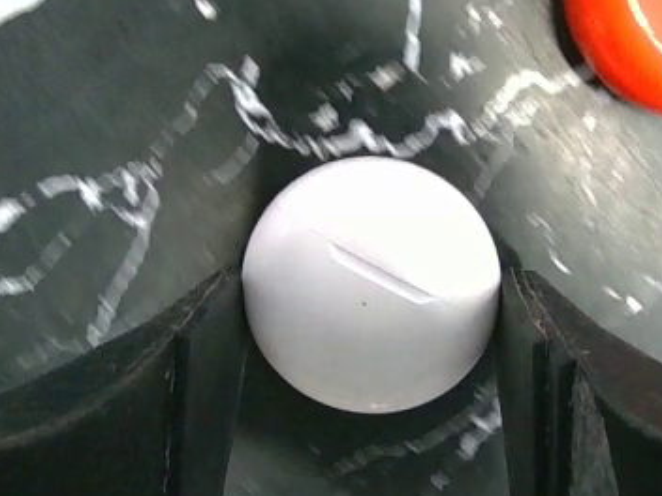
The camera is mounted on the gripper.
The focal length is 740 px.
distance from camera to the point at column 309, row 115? About 14.9 cm.
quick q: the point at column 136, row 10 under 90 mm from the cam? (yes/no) No.
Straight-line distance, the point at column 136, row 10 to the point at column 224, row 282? About 5.9 cm.
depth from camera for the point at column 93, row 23 About 15.0 cm.
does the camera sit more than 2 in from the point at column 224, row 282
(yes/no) Yes.
